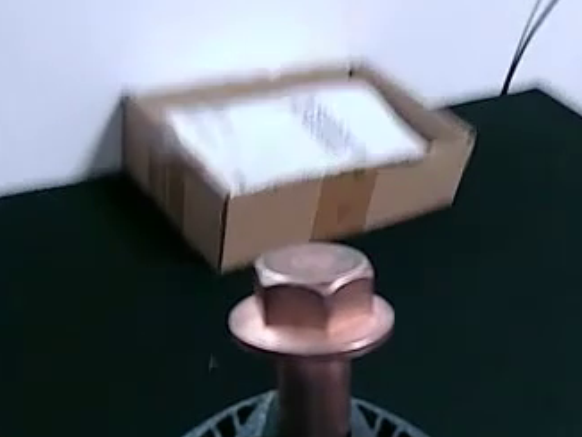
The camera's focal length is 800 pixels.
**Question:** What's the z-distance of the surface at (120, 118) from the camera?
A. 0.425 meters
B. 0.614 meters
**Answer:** B.

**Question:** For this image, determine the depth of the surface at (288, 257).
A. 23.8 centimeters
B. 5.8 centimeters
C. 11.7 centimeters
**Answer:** C.

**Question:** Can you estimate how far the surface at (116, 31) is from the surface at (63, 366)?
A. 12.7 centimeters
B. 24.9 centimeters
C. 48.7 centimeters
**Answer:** B.

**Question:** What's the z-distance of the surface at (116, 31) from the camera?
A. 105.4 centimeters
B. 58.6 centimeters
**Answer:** B.

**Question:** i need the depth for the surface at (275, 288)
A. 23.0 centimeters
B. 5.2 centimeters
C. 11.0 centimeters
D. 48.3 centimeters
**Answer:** C.

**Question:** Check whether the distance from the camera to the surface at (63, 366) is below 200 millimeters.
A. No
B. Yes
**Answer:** A.

